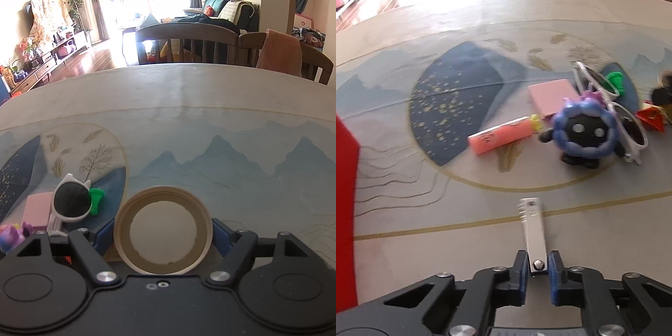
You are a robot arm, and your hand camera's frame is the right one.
A grasp on the pink tube at column 501, row 136 requires a jaw opening of about 0.7 inches.
The distance of the pink tube at column 501, row 136 from the white sunglasses at column 611, row 113 is about 3.5 inches.
The overall length of the pink tube at column 501, row 136 works out to 2.2 inches.
